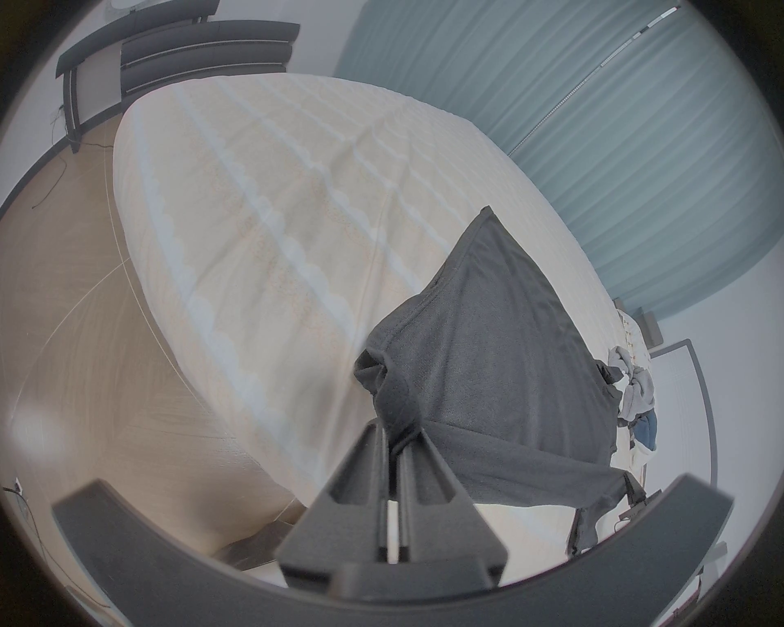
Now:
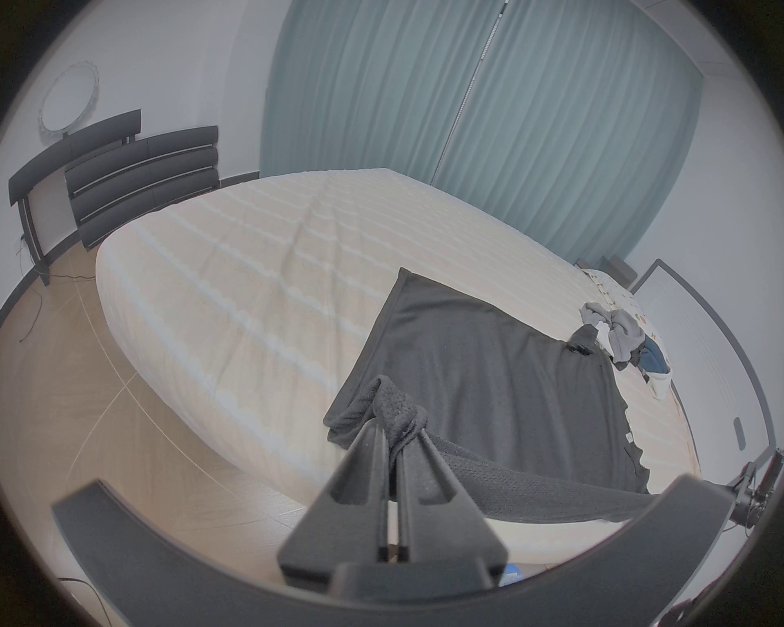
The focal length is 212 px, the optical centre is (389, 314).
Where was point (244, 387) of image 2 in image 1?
[230, 302]
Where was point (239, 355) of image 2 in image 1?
[238, 254]
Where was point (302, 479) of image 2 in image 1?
[277, 455]
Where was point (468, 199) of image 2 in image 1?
[540, 188]
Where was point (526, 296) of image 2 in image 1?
[574, 313]
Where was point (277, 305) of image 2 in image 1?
[312, 204]
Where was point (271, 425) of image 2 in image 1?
[252, 369]
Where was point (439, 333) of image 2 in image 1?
[496, 316]
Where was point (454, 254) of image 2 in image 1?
[523, 234]
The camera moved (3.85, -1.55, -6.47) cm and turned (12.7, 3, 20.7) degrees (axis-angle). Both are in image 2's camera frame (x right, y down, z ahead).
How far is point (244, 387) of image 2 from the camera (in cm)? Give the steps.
In image 1: (230, 302)
Lens distortion: too large to triangulate
Depth by eye ≈ 16.6 cm
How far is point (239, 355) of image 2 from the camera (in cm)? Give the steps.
In image 1: (238, 254)
Lens distortion: too large to triangulate
Depth by eye ≈ 18.3 cm
